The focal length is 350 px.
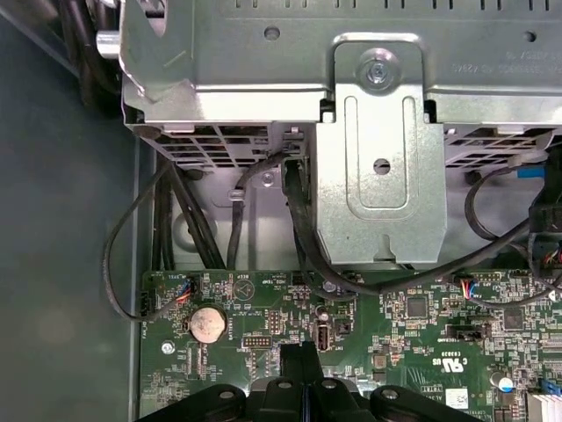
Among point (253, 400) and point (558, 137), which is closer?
point (253, 400)

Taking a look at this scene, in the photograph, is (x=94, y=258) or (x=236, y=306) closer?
(x=94, y=258)

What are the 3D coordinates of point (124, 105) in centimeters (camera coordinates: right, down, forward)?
(-5.9, -4.2, 13.3)

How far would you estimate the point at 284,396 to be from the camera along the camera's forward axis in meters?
0.097

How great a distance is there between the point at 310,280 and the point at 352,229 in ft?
0.274

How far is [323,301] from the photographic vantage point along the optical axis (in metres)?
0.206

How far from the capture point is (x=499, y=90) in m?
0.131

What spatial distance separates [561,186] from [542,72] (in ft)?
0.175

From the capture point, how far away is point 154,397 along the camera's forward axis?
0.200 metres

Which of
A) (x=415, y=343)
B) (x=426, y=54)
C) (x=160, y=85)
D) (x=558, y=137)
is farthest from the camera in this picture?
(x=415, y=343)

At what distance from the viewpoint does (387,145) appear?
130 mm

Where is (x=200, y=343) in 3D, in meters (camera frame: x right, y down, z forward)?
(-0.046, 0.075, 0.203)

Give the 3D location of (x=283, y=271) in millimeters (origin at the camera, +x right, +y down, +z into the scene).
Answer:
(2, 33, 207)

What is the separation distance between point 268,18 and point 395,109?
0.195ft

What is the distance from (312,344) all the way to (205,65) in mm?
120

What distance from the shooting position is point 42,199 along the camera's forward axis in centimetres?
12.3

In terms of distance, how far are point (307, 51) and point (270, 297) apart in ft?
0.439

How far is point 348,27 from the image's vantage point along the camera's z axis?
132 millimetres

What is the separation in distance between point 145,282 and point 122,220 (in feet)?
0.154

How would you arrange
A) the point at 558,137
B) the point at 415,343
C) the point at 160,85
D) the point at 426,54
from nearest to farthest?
1. the point at 160,85
2. the point at 426,54
3. the point at 558,137
4. the point at 415,343

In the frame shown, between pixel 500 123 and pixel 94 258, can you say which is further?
pixel 94 258

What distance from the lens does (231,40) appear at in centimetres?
13.1

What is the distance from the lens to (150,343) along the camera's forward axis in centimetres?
20.2
